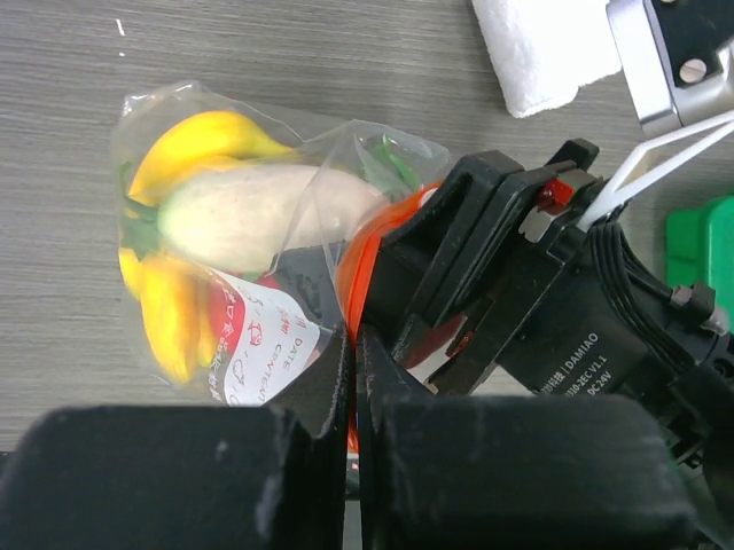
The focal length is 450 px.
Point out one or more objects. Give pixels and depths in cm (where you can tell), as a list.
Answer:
- yellow banana (207,141)
- rolled white towel (539,46): 29.0 cm
- white oblong vegetable (258,211)

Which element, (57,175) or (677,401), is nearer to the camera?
(677,401)

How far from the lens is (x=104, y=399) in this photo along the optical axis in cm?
36.7

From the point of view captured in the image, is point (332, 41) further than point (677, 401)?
Yes

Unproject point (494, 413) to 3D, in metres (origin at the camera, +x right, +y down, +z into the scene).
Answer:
(0.010, 0.010, 0.034)

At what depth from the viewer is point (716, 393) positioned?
12.7 cm

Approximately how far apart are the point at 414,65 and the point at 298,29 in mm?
89

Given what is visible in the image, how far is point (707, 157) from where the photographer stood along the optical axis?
14.73 inches

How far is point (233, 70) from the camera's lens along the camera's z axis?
32.7 cm

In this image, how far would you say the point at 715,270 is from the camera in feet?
1.082

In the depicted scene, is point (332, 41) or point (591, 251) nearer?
point (591, 251)

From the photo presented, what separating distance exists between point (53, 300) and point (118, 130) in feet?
0.467

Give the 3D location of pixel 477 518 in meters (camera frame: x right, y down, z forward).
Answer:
(0.007, 0.016, 0.029)

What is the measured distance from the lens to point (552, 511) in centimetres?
2.9

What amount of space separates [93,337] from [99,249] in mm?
72

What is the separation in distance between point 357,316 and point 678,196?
0.365 meters

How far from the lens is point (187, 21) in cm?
31.8

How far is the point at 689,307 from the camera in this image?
14.3 cm
